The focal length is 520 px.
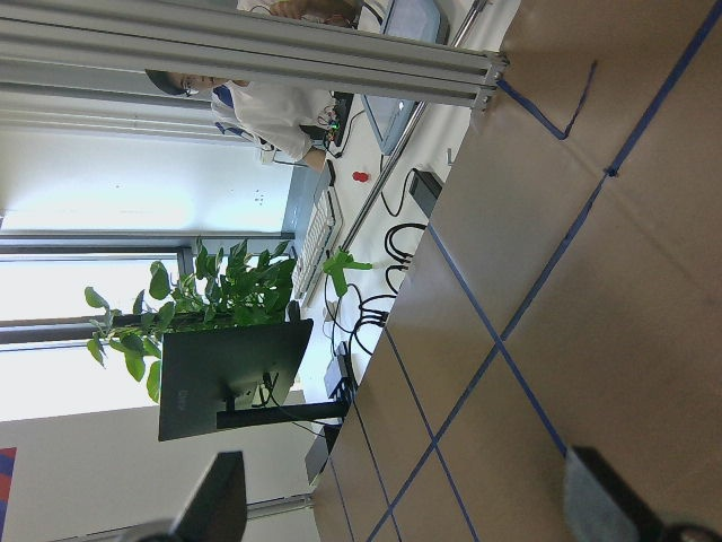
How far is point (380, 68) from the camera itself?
579 mm

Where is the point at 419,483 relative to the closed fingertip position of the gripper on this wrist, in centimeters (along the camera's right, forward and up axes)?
(7.5, 70.5, -29.8)

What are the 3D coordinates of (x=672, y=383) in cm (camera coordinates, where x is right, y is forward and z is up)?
(26.0, 44.3, -9.8)

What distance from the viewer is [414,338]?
867 millimetres

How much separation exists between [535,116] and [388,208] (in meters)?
0.520

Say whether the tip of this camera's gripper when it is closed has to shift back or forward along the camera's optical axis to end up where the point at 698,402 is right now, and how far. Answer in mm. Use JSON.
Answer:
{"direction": "forward", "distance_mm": 263}

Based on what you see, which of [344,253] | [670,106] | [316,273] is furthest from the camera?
[316,273]

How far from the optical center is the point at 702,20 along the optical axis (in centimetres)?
41.3

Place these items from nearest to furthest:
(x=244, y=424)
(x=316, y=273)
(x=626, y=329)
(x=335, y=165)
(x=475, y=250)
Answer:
(x=626, y=329) → (x=475, y=250) → (x=244, y=424) → (x=335, y=165) → (x=316, y=273)

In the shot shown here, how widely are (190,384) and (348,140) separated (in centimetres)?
68.9

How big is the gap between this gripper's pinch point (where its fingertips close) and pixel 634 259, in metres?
0.399

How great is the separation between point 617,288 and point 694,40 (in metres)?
0.219

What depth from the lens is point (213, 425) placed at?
134.6 cm

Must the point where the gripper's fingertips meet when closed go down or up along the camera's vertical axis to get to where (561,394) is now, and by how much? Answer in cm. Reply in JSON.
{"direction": "down", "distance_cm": 7.7}

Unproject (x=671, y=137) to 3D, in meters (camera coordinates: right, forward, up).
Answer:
(0.257, 0.439, 0.110)

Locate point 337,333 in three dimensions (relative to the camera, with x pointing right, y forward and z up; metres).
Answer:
(-0.078, 1.389, -0.175)

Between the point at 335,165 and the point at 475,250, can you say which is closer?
the point at 475,250

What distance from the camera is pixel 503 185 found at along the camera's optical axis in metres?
0.643

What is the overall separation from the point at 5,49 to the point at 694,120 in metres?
0.592

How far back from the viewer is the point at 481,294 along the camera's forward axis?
69.2 centimetres

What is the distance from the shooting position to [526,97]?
1.973 ft

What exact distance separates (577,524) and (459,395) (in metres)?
0.626

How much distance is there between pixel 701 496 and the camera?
0.423m

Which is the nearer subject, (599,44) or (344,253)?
(599,44)

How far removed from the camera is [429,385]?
827mm

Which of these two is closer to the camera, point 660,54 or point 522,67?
point 660,54

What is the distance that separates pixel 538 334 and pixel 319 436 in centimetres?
90.6
